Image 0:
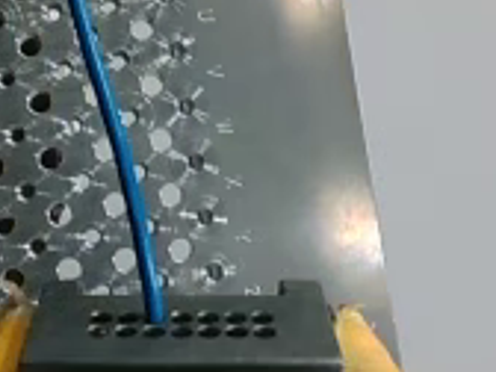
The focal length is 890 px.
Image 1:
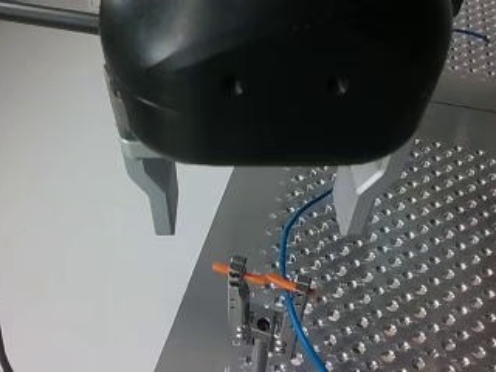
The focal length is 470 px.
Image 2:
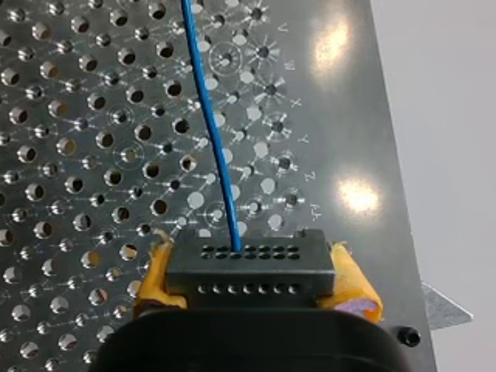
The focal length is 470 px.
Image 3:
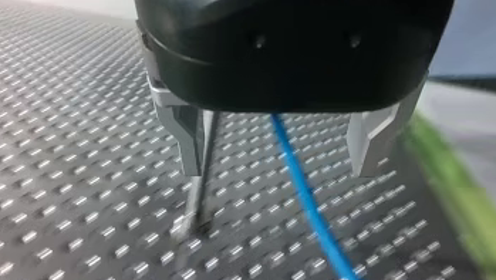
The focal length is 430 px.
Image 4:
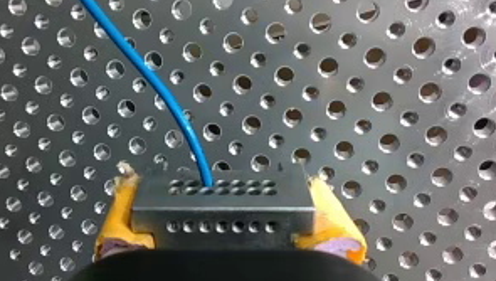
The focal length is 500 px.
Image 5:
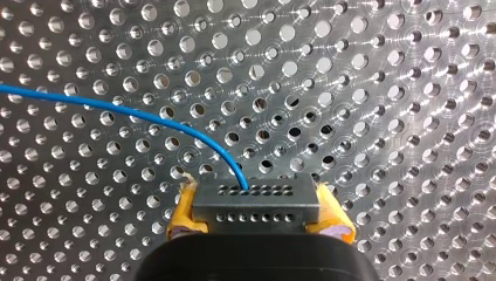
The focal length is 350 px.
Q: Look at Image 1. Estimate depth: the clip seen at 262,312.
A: ~0.215m
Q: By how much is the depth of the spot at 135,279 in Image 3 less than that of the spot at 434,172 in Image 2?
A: 0.096m
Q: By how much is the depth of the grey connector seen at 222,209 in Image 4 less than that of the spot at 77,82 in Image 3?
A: 0.242m
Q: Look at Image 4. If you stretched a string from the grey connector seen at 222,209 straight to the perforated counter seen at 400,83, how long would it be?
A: ~0.138m
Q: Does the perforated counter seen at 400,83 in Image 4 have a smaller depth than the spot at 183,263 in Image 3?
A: nope
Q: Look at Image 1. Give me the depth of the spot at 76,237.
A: ~1.190m
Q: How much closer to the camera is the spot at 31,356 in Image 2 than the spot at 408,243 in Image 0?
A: 0.100m
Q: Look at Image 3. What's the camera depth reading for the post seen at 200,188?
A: ~0.210m
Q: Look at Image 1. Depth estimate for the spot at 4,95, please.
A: ~1.596m
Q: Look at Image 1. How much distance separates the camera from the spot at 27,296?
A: ~1.070m
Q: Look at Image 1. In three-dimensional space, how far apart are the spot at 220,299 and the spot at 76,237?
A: ~0.935m
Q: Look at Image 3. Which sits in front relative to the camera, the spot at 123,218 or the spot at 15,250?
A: the spot at 15,250
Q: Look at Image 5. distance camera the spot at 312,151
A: ~0.224m
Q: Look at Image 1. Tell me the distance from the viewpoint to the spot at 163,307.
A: ~1.048m
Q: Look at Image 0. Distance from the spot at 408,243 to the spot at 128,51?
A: ~0.127m
